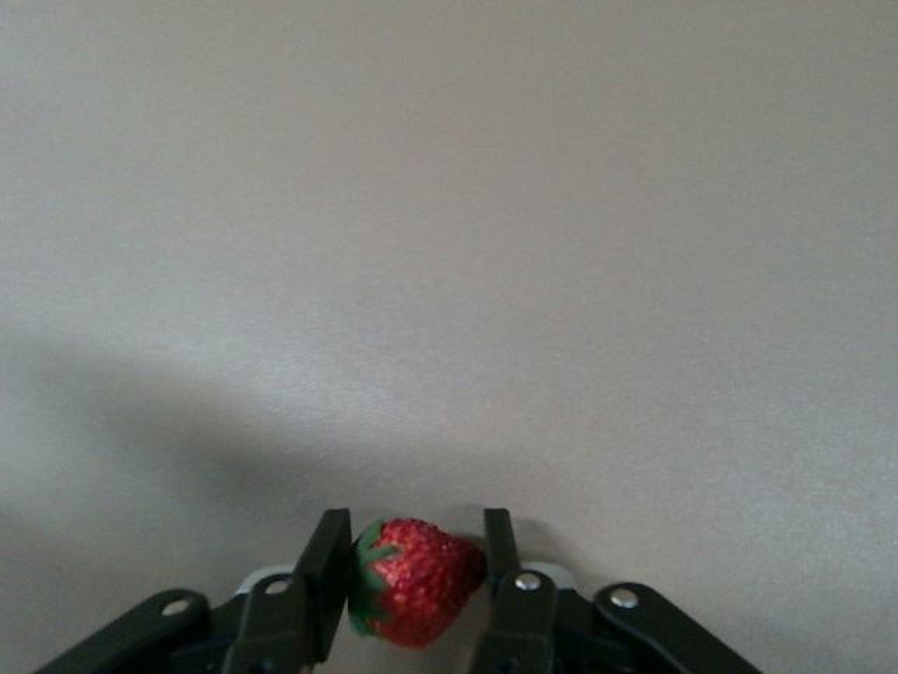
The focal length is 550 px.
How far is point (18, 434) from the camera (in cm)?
20.9
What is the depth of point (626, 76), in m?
0.194
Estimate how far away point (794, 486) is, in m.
0.149
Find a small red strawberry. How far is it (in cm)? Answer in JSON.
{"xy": [416, 575], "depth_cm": 13.7}
